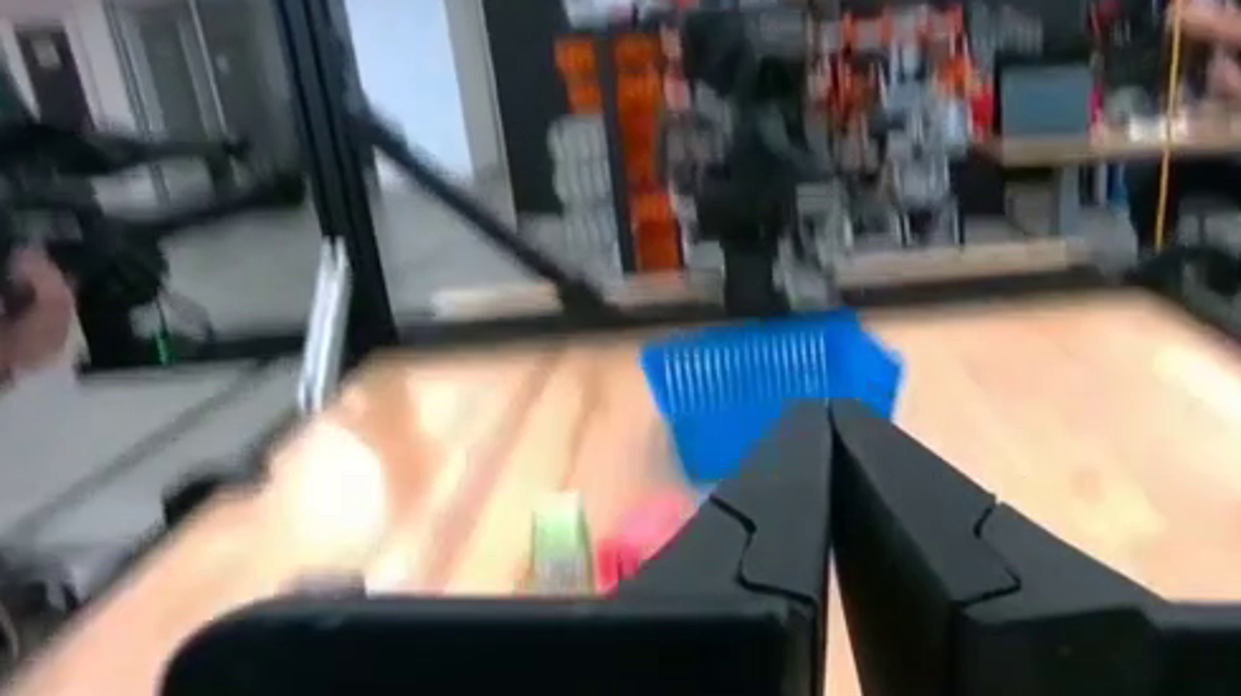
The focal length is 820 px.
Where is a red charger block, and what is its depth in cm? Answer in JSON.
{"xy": [614, 555], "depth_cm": 38.5}
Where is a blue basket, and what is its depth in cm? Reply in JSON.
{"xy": [730, 373], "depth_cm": 57.4}
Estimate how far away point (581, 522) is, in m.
0.423
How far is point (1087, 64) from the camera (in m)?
2.144
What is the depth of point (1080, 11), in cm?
368.4
